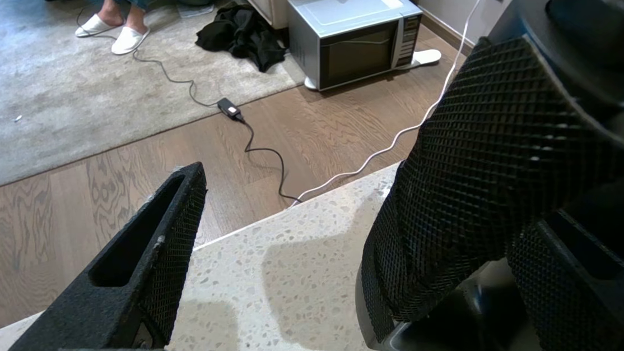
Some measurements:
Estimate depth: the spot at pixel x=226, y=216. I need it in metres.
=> approximately 1.24 metres
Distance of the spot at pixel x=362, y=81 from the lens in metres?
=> approximately 1.66 metres
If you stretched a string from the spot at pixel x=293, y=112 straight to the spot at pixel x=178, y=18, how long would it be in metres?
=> approximately 1.02 metres
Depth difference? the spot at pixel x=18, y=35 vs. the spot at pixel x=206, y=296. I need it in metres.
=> approximately 1.76 metres
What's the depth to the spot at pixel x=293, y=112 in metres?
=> approximately 1.55 metres
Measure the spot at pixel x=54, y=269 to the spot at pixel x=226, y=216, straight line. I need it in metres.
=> approximately 0.56 metres
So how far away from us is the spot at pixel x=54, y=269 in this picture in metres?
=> approximately 1.12 metres
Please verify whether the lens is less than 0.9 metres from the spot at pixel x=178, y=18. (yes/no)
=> no
